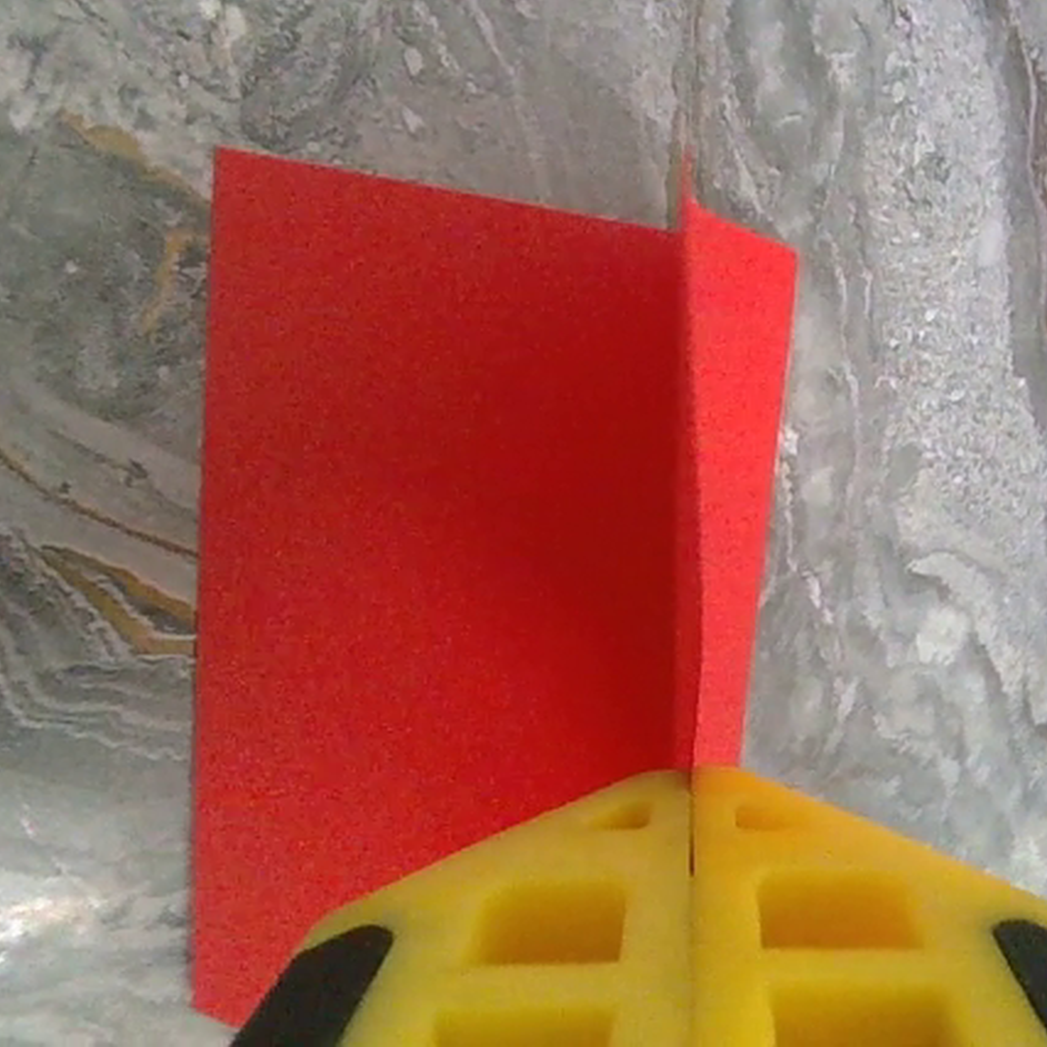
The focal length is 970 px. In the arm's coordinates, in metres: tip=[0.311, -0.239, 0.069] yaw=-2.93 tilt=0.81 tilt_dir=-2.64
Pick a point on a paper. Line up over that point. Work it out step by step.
Paper: at (437, 584)
Spot straight below the gripper: (452, 685)
Error right in the image ≈ 0.000 m
Error up in the image ≈ 0.013 m
Image right, in the arm's axes = (cos(yaw), sin(yaw)) = (cos(-2.93), sin(-2.93)) = (-0.978, -0.210)
Image up, in the arm's axes = (-sin(yaw), cos(yaw)) = (0.210, -0.978)
Move = error right · image right + error up · image up = 0.000 · (-0.978, -0.210) + 0.013 · (0.210, -0.978) = (0.003, -0.013) m
Goal = tip + move = (0.311, -0.239) + (0.003, -0.013) = (0.314, -0.252) m
Length of the move = √(0.003² + (-0.013)²) = 0.013 m
Lined up before moving (within 0.02 m)? 0.013 < 0.02, so yes
